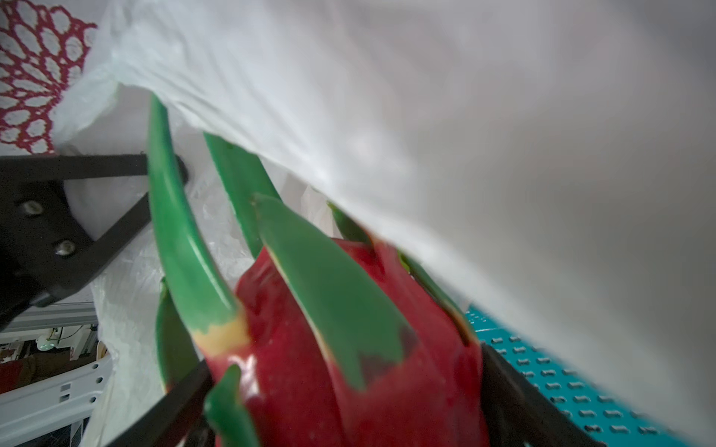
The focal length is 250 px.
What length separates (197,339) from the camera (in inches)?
2.85

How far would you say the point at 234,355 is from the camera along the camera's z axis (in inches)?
2.67

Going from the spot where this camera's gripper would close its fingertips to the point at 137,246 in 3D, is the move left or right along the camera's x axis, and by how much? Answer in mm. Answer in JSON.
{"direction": "left", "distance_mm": 126}

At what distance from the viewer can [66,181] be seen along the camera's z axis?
118 millimetres

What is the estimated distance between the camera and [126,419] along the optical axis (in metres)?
0.253

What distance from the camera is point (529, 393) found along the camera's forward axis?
0.233 ft

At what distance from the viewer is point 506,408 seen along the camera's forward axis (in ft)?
0.254

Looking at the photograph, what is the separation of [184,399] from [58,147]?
0.128 m

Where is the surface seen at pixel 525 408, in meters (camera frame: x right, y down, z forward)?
(0.047, 0.048, 0.068)

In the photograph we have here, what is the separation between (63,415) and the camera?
0.871 feet

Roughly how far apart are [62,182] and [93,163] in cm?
1.5

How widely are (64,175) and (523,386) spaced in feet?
0.651

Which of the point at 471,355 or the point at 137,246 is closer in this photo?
the point at 471,355

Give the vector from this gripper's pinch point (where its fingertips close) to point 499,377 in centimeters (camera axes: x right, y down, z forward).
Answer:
(4.5, -0.4, -1.6)

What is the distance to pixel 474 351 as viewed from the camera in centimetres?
8.0

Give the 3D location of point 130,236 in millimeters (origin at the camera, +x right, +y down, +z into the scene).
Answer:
(-119, 8, 133)

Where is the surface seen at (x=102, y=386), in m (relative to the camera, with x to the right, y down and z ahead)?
(-0.284, 0.175, 0.282)

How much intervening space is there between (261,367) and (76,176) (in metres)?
0.130

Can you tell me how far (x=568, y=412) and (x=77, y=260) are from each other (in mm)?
338

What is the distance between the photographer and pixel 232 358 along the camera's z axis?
68 millimetres

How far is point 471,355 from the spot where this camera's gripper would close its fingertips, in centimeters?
4.1

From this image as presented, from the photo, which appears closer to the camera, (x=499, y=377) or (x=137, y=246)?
(x=499, y=377)

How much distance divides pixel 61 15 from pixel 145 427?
23.91 inches
